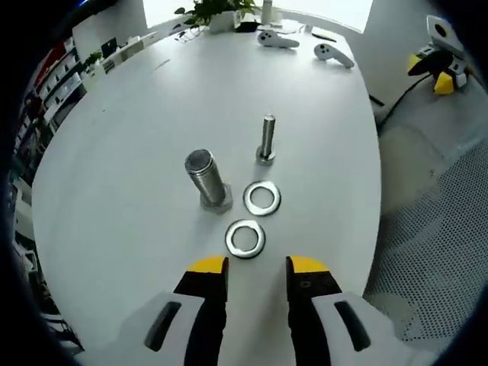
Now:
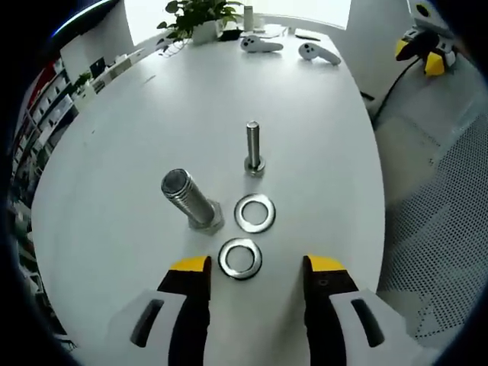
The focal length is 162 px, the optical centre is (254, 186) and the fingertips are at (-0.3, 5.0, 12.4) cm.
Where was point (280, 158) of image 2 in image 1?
[289, 150]
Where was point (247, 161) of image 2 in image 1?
[259, 150]
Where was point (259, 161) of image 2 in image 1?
[270, 151]
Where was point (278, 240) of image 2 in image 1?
[281, 224]
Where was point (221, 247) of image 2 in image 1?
[228, 227]
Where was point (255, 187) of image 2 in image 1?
[263, 175]
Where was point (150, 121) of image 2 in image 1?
[163, 104]
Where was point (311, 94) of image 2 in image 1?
[323, 93]
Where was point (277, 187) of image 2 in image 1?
[284, 176]
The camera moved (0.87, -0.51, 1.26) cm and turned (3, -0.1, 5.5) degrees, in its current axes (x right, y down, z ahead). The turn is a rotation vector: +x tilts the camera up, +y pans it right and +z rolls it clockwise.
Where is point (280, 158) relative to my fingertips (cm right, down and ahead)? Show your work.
Match in image 1: (289, 150)
Lens distortion: small
Without the rotation = (289, 150) rotated by (-3, 0.1, -5.5) degrees = (286, 156)
Shift in x = 286 - 280 = 6 px, too small to triangulate
Estimated depth: about 17.1 cm
Right of the camera: about 2.9 cm
Down from the camera: about -3.0 cm
From the fingertips = (right, down, depth) - fingertips = (2.9, -3.0, 17.1) - (-0.3, 5.0, 12.4) = (3.2, -8.0, 4.7) cm
If I closed now, would that point be between the fingertips? no
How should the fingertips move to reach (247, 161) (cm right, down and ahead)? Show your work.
Match in image 1: (259, 150)
Lens distortion: small
Without the rotation = (259, 150) rotated by (-3, 0.1, -5.5) degrees = (256, 158)
Shift in x = 256 - 247 = 9 px, too small to triangulate
Estimated depth: about 15.2 cm
Right of the camera = (x - centre x) * depth / focal length = (247 - 254) * 15.2 / 162 = -0.7 cm
Down from the camera = (y - centre y) * depth / focal length = (161 - 186) * 15.2 / 162 = -2.3 cm
From the fingertips = (right, down, depth) - fingertips = (-0.7, -2.3, 15.2) - (-0.3, 5.0, 12.4) = (-0.4, -7.3, 2.8) cm
If I closed now, would that point be between the fingertips? no
